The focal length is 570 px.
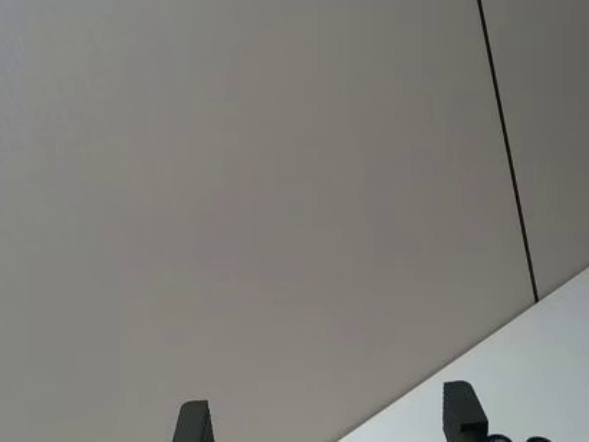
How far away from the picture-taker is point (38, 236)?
304 mm

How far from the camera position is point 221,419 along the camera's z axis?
366mm

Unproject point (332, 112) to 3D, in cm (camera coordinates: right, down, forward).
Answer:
(2.6, -7.3, 38.4)

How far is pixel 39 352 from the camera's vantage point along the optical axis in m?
0.309

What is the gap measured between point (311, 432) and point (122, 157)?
0.231m

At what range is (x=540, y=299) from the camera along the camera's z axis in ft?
1.680

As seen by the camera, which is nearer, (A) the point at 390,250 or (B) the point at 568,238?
(A) the point at 390,250

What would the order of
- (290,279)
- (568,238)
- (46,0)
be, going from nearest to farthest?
(46,0), (290,279), (568,238)

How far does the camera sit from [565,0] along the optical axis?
0.476 m

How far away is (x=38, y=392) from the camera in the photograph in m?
0.310

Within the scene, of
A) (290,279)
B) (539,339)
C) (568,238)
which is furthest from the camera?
(568,238)

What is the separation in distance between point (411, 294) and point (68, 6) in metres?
0.304

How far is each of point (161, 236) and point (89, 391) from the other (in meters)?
0.097

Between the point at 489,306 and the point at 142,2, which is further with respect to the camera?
the point at 489,306

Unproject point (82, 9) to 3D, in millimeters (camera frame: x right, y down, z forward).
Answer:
(-113, -113, 303)

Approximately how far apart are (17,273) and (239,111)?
156 millimetres

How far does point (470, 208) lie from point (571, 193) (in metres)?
0.127

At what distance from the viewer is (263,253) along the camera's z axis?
37.2 cm

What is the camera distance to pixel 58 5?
298 mm

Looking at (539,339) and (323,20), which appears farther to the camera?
(539,339)

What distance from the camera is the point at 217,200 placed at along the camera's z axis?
0.353m

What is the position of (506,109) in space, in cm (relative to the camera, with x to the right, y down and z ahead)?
(17.4, -9.1, 45.9)

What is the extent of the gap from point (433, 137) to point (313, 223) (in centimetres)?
11.9
